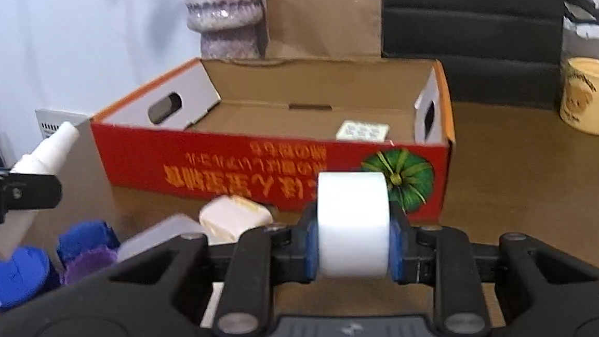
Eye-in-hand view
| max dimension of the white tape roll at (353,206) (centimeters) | 3 |
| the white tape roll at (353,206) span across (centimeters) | 2 |
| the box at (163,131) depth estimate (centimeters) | 29 |
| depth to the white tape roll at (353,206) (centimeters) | 12 |
